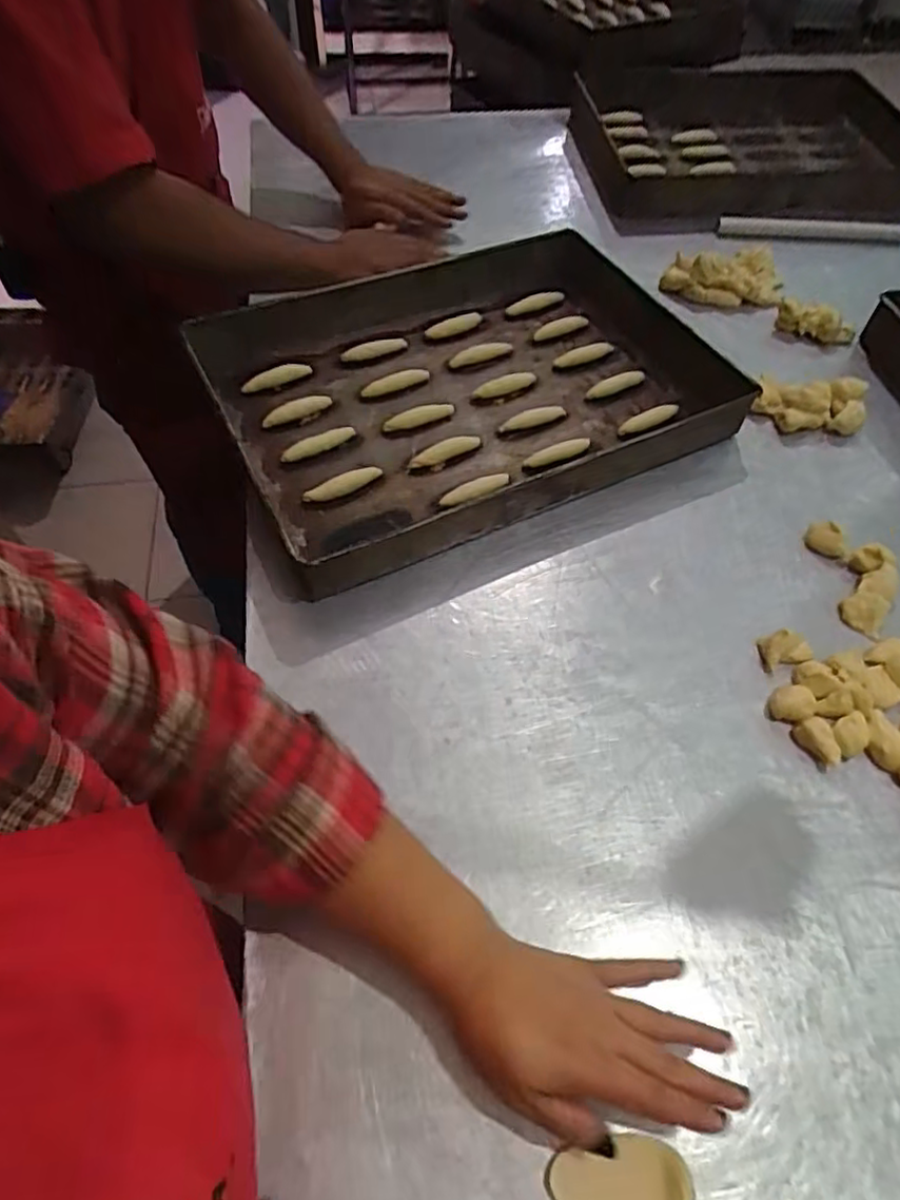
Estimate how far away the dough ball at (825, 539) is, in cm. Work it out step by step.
Endpoints: (803, 541), (846, 541)
Physical size ~ 4.1 cm
Size in the image = 846 - 803 = 43 px
Focal length ~ 690 px
Depth = focal length * physical size / size in the image = 690 * 4.1 / 43 = 65.8 cm
